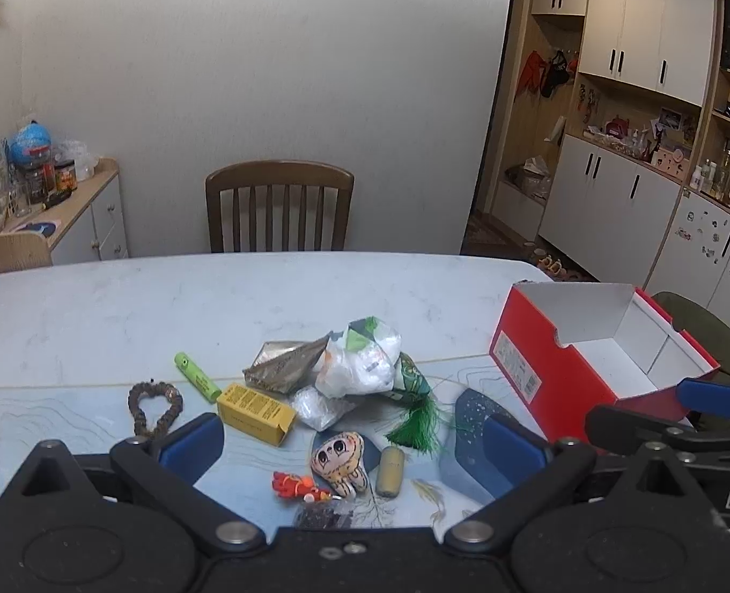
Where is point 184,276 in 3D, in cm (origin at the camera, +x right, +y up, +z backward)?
(-28.9, 3.5, -59.8)

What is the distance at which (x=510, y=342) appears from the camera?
48.4 cm

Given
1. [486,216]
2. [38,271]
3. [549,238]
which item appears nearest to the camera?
[38,271]

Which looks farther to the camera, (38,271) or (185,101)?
(185,101)

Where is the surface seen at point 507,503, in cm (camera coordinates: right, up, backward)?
(2.8, -3.9, -6.6)

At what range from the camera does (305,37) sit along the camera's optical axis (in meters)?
1.039

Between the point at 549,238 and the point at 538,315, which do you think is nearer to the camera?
the point at 538,315

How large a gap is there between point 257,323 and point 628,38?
8.648 feet

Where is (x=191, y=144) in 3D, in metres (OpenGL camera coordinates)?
(-0.539, 0.485, -1.109)

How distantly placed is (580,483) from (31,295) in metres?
0.740

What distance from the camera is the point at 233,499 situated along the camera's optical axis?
0.303m

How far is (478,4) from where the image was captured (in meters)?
1.096

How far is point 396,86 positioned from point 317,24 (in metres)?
0.337

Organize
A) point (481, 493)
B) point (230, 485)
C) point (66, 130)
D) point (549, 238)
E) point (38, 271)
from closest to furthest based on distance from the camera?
point (230, 485) < point (481, 493) < point (38, 271) < point (66, 130) < point (549, 238)

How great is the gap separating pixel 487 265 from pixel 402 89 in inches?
31.09

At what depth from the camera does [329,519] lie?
0.271m

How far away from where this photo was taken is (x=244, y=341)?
1.593ft

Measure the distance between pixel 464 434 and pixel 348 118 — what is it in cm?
111.7

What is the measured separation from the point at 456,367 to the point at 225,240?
95.6 cm

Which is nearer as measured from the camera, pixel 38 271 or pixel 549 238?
pixel 38 271

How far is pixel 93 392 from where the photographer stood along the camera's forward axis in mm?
370

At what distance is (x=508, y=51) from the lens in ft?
8.772

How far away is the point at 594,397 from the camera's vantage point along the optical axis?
341 millimetres
